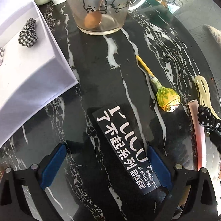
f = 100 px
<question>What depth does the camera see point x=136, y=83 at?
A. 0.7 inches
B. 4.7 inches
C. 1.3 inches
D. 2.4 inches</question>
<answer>B. 4.7 inches</answer>
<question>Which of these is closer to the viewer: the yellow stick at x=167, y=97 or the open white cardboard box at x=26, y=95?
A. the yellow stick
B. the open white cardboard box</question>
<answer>B. the open white cardboard box</answer>
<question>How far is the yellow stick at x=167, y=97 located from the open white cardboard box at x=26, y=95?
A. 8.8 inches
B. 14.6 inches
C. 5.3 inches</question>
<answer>C. 5.3 inches</answer>
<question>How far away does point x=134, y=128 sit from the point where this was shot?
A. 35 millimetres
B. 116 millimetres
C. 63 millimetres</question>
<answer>B. 116 millimetres</answer>
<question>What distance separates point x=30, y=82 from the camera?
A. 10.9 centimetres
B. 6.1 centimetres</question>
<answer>B. 6.1 centimetres</answer>
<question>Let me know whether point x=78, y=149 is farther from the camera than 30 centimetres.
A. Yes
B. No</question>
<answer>B. No</answer>
